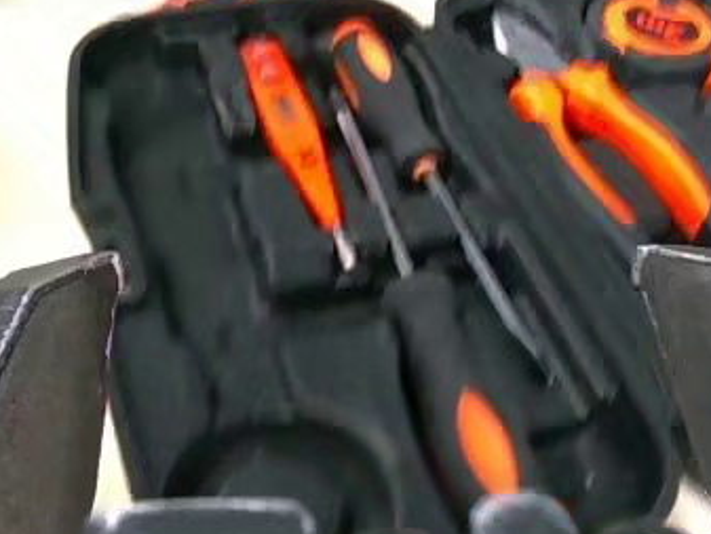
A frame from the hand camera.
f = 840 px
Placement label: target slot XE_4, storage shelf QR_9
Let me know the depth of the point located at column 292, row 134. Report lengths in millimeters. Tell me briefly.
296 millimetres.
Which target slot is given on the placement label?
XE_4
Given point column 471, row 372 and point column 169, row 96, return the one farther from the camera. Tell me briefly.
Point column 169, row 96 is more distant.
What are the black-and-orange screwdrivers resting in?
A black molded tool case
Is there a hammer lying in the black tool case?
No, I don't see a hammer in the case.
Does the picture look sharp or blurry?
It looks blurry, with soft edges and little fine detail.
